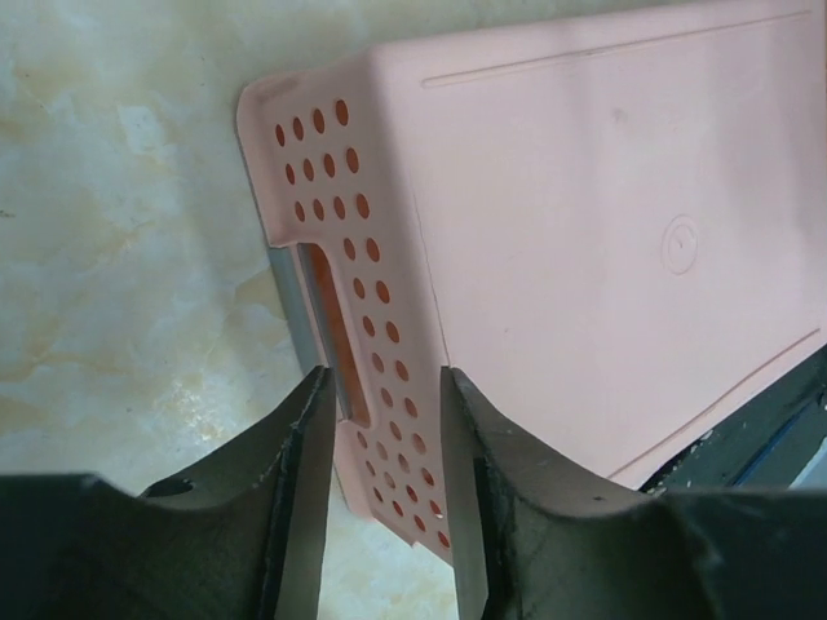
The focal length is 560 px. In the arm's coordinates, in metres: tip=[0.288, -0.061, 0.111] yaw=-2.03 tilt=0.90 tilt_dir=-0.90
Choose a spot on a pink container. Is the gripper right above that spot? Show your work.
Pink container: at (540, 184)
Spot straight below the gripper: (274, 339)
Error right in the image ≈ 0.066 m
Error up in the image ≈ 0.059 m
Image right, in the arm's axes = (cos(yaw), sin(yaw)) = (cos(-2.03), sin(-2.03)) = (-0.443, -0.896)
Image up, in the arm's axes = (-sin(yaw), cos(yaw)) = (0.896, -0.443)
Move = error right × image right + error up × image up = 0.066 × (-0.443, -0.896) + 0.059 × (0.896, -0.443) = (0.024, -0.085) m
Target = tip + move = (0.288, -0.061) + (0.024, -0.085) = (0.312, -0.146) m
Length of the move = √(0.024² + (-0.085)²) = 0.088 m
Lined up (within 0.02 m)? 0.088 ≥ 0.02, so no
